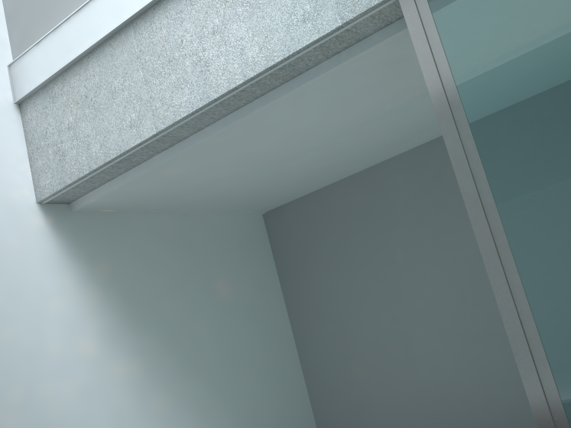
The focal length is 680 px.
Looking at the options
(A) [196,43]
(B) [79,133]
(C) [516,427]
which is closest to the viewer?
(A) [196,43]

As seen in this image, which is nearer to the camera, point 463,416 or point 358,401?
point 463,416

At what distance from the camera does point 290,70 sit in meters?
3.00

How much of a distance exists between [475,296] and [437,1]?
246 cm

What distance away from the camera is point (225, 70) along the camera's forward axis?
3.07 m

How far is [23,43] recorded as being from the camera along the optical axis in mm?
4066

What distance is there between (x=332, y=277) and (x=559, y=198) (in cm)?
300

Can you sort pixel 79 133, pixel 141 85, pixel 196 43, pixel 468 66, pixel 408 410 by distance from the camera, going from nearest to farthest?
pixel 468 66
pixel 196 43
pixel 141 85
pixel 79 133
pixel 408 410

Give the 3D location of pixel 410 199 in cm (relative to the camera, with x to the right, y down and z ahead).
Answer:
(87, -10, 472)

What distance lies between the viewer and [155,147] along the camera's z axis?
3.52m

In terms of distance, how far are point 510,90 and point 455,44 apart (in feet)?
0.90

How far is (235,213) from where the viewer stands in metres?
5.24

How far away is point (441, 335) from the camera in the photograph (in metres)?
4.57

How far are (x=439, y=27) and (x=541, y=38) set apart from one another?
0.39 m

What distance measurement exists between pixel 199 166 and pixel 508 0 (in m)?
2.07

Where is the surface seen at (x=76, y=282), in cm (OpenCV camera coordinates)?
(-120, 39, 397)

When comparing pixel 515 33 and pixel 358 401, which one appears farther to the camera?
pixel 358 401

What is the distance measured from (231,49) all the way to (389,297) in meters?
2.42

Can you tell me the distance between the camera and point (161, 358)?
14.0ft

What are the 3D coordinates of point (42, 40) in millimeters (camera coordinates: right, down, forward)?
(-1376, -983, 3882)

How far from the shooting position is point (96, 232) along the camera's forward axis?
419 cm

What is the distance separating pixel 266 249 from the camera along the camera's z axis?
541 cm
